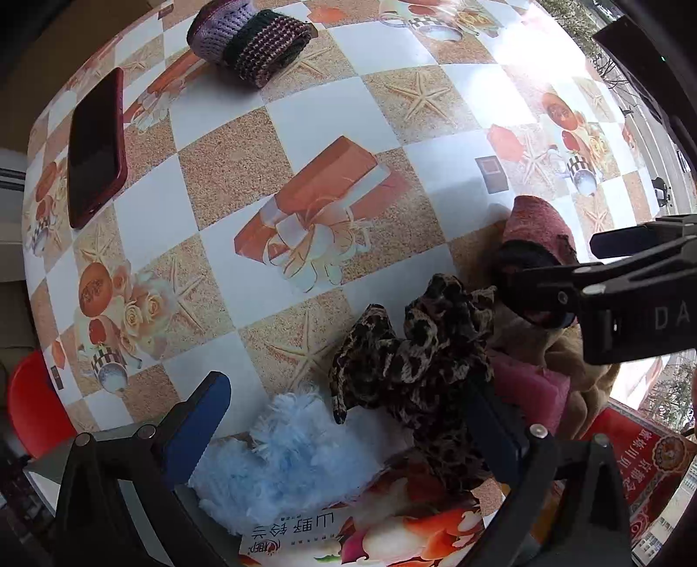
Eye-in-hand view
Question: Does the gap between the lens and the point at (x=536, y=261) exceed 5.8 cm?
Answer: yes

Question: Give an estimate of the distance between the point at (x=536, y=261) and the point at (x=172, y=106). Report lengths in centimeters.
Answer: 25.5 cm

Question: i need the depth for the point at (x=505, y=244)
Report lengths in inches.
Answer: 4.9 in

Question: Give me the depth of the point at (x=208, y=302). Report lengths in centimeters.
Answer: 14.6 cm

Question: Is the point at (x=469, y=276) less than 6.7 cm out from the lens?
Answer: no

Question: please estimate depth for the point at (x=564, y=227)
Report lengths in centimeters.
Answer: 10.5 cm

